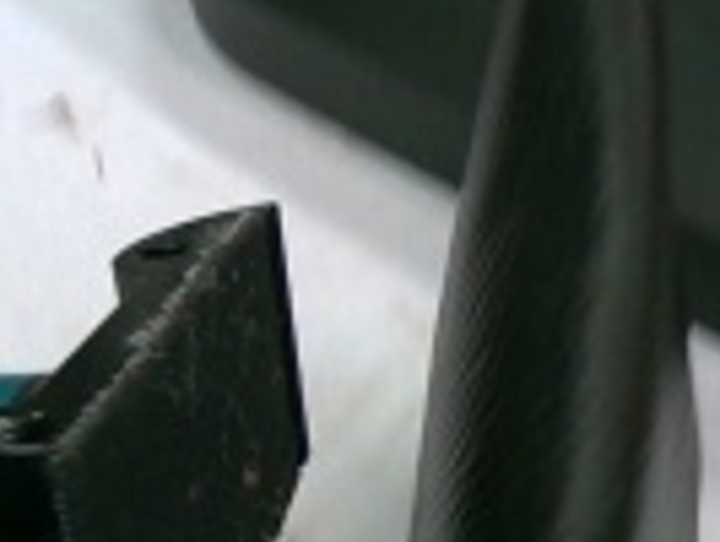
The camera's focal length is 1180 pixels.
Question: How much distance separates the camera from the surface at (316,441), in millimeters? Format: JSON
Answer: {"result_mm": 236}

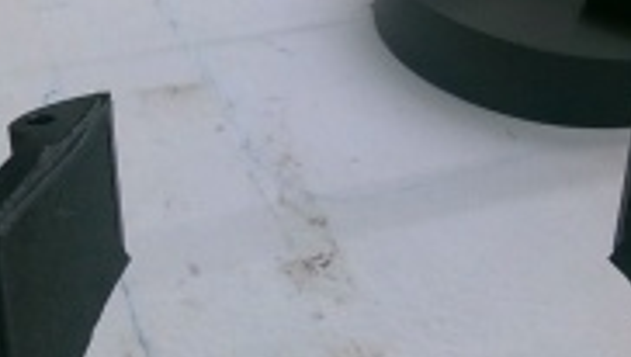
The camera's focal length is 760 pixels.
Question: How much distance separates the camera from the surface at (310,112), in millimeters? Format: JSON
Answer: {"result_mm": 280}

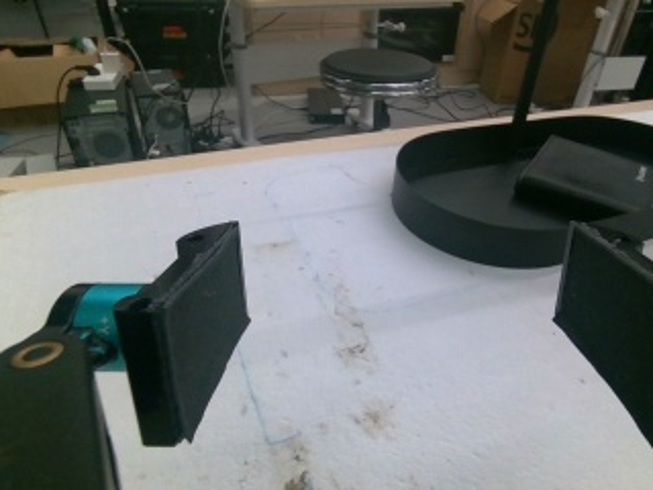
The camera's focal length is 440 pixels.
Question: How much distance separates the camera from the wallet seen at (590,174), in millimeters? Format: JSON
Answer: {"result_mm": 345}

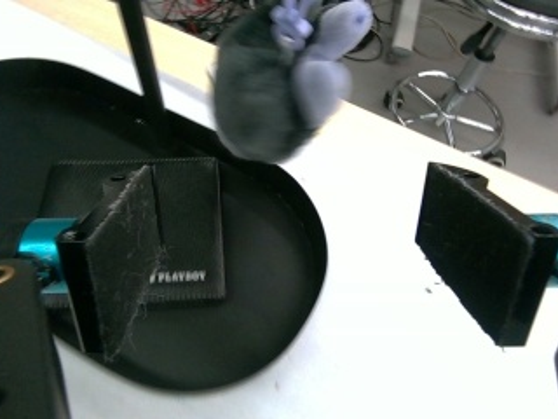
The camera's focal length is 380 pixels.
Question: How much distance separates the camera from the post seen at (138,53), in millimeters? Format: JSON
Answer: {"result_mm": 204}

